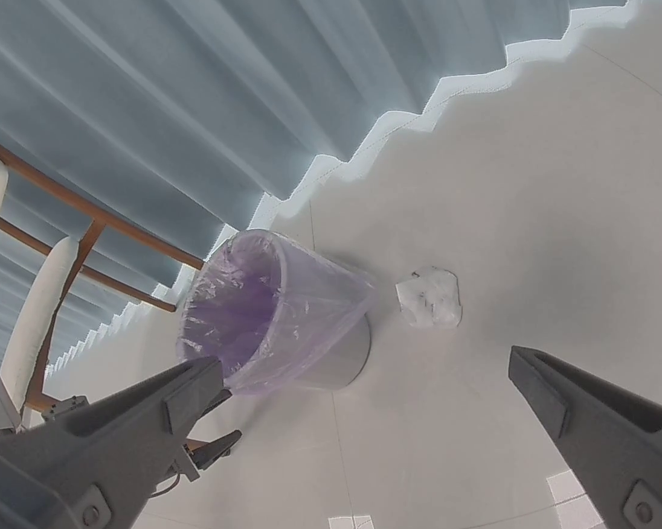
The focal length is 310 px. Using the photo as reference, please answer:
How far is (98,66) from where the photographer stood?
0.529 m

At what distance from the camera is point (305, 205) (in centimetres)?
83.4

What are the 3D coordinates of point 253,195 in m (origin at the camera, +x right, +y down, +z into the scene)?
(-0.231, -0.199, 0.901)

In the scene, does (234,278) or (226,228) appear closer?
(234,278)

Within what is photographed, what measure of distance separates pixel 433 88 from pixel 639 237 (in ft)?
1.855

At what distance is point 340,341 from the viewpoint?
18.29 inches

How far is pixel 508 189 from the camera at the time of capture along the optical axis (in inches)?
19.05

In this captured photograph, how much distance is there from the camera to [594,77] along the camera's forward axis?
1.402 feet

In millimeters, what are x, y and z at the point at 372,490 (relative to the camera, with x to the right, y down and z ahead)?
(53, 347, 431)

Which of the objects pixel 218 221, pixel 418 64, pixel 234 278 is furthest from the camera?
pixel 218 221

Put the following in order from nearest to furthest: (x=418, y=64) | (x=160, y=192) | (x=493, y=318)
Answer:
(x=493, y=318)
(x=418, y=64)
(x=160, y=192)

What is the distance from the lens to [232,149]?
0.690 m

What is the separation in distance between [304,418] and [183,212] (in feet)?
2.214

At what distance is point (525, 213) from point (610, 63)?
421 mm

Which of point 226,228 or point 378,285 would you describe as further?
point 226,228

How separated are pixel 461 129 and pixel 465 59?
0.594 feet

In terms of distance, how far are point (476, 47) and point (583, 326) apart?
0.602 metres

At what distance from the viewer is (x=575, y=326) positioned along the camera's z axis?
34.8 cm

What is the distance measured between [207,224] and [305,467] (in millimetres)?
739

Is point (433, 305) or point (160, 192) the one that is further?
point (160, 192)

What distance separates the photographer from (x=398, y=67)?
0.572 metres

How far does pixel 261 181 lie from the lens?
0.779 m

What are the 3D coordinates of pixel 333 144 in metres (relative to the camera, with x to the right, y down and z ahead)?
(0.002, -0.283, 0.707)
